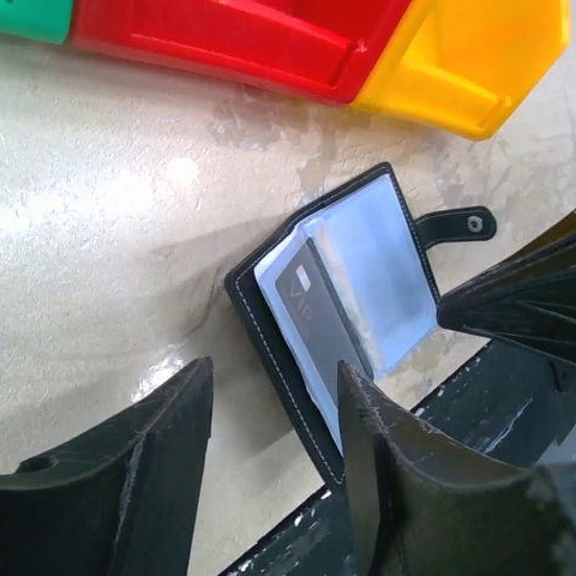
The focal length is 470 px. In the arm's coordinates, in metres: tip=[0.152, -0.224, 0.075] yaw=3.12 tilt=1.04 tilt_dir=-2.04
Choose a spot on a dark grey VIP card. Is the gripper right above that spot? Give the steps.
Dark grey VIP card: at (304, 285)
Spot straight below the gripper: (190, 355)
Offset right in the picture: about 0.042 m
Offset up in the picture: about 0.030 m
Picture right, in the arm's axes = (cos(yaw), sin(yaw)) = (cos(3.12), sin(3.12)) = (-1.000, 0.022)
Picture up, in the arm's axes = (-sin(yaw), cos(yaw)) = (-0.022, -1.000)
Move = offset right * picture right + offset up * picture up = 0.042 * (-1.000, 0.022) + 0.030 * (-0.022, -1.000) = (-0.043, -0.029) m
Goal = tip + move = (0.152, -0.224) + (-0.043, -0.029) = (0.109, -0.253) m
Distance to move = sqrt((-0.043)^2 + (-0.029)^2) = 0.052 m
Lined up (within 0.02 m)? 0.052 >= 0.02, so no
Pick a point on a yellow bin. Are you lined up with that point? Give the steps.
Yellow bin: at (461, 63)
Spot straight below the gripper: (190, 355)
Offset right in the picture: about 0.165 m
Offset up in the picture: about 0.174 m
Picture right, in the arm's axes = (cos(yaw), sin(yaw)) = (cos(3.12), sin(3.12)) = (-1.000, 0.022)
Picture up, in the arm's axes = (-sin(yaw), cos(yaw)) = (-0.022, -1.000)
Move = offset right * picture right + offset up * picture up = 0.165 * (-1.000, 0.022) + 0.174 * (-0.022, -1.000) = (-0.169, -0.170) m
Goal = tip + move = (0.152, -0.224) + (-0.169, -0.170) = (-0.017, -0.394) m
Distance to move = sqrt((-0.169)^2 + (-0.170)^2) = 0.240 m
Lined up (within 0.02 m)? 0.240 >= 0.02, so no
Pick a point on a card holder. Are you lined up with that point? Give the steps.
Card holder: at (461, 225)
Spot straight below the gripper: (190, 355)
Offset right in the picture: about 0.159 m
Offset up in the picture: about 0.070 m
Picture right, in the arm's axes = (cos(yaw), sin(yaw)) = (cos(3.12), sin(3.12)) = (-1.000, 0.022)
Picture up, in the arm's axes = (-sin(yaw), cos(yaw)) = (-0.022, -1.000)
Move = offset right * picture right + offset up * picture up = 0.159 * (-1.000, 0.022) + 0.070 * (-0.022, -1.000) = (-0.161, -0.067) m
Goal = tip + move = (0.152, -0.224) + (-0.161, -0.067) = (-0.009, -0.291) m
Distance to move = sqrt((-0.161)^2 + (-0.067)^2) = 0.174 m
Lined up (within 0.02 m)? 0.174 >= 0.02, so no
